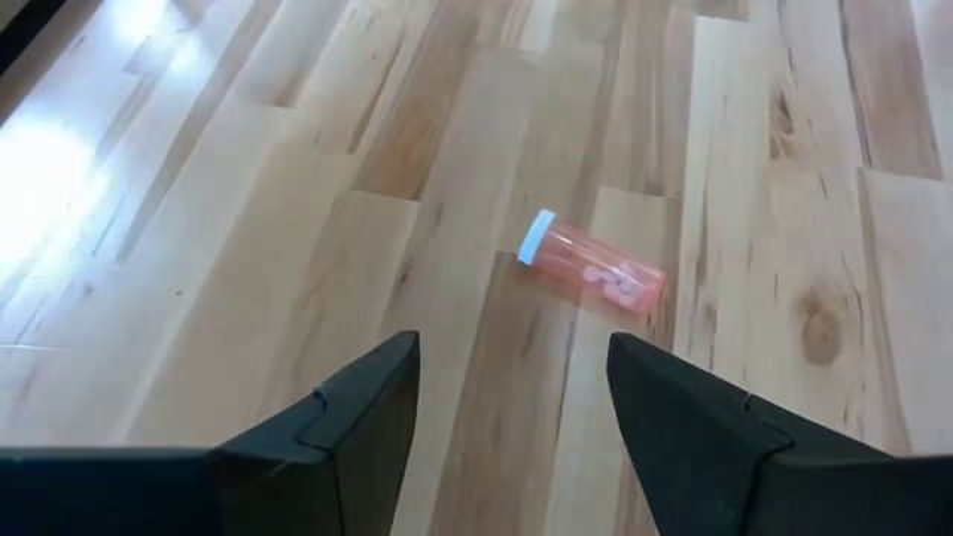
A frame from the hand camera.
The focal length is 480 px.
Prompt: Could you work out the full three-part move from my fingertips to the white cap in m? Number only. Use signs: + is right and down and forward.
Response: 0.018, -0.005, 0.114

Prompt: If we only count the gripper's forward direction, how far is the pink-orange bottle from the fingertips in m? Number only.
Response: 0.116

Prompt: how far sideways is the pink-orange bottle from the tool tip
[m] Number only. Count right as positive.
Response: 0.027

